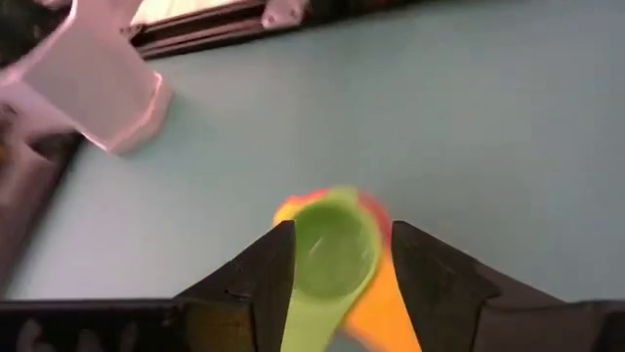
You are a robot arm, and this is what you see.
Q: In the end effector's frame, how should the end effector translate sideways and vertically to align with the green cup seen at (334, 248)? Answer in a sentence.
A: The gripper should go 0.1 in to the right and 2.3 in down.
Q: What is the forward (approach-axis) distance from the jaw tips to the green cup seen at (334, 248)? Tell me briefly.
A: Roughly 3.3 in ahead of the tips.
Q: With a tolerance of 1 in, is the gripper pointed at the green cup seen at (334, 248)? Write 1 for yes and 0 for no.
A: 0
